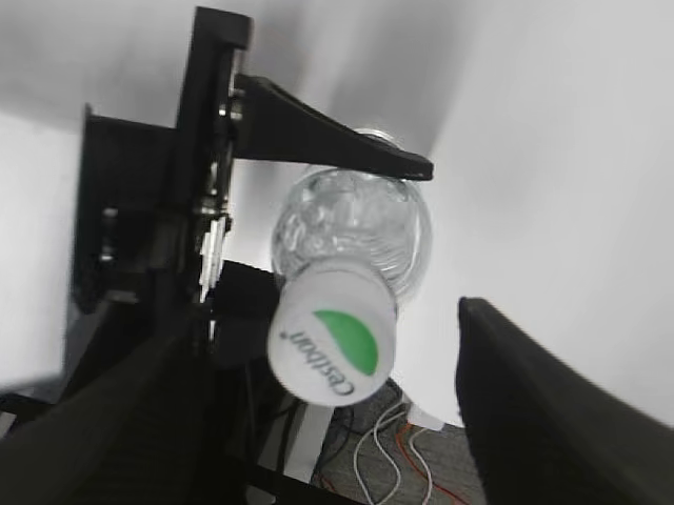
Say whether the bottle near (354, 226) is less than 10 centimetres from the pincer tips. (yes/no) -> yes
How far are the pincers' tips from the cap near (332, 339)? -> 0.1 centimetres
